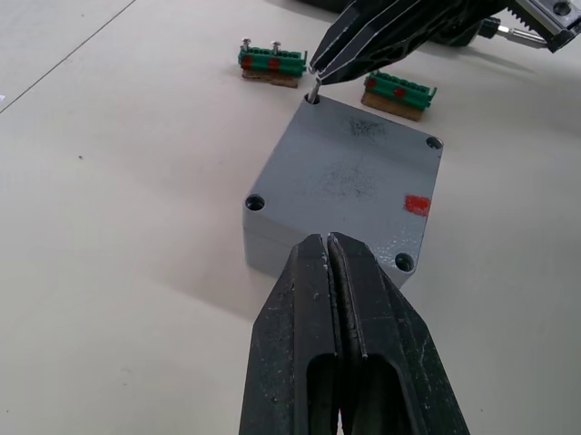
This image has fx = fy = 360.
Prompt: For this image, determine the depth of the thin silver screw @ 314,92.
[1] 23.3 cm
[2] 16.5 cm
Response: 2

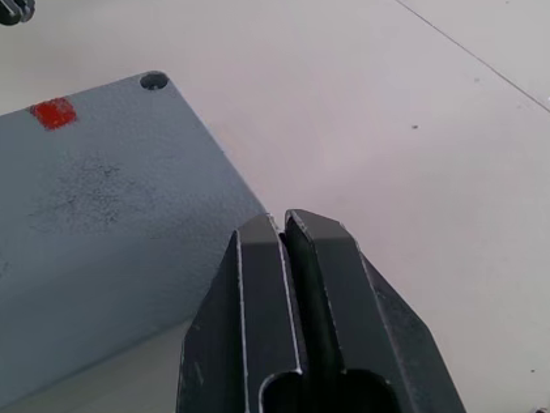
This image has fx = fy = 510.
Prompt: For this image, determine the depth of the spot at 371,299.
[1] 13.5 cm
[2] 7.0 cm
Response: 2

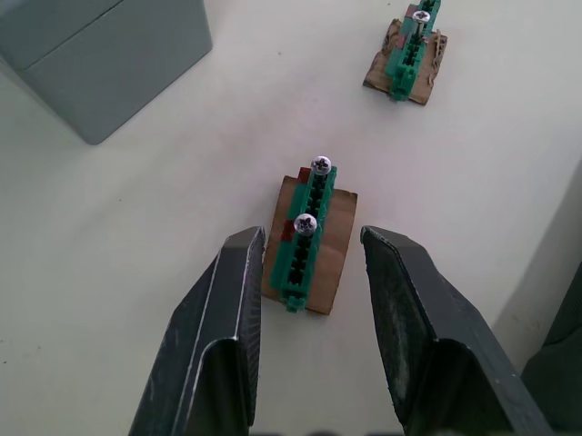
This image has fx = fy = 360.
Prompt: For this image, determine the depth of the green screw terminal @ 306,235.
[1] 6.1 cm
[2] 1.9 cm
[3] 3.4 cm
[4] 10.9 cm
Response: 4

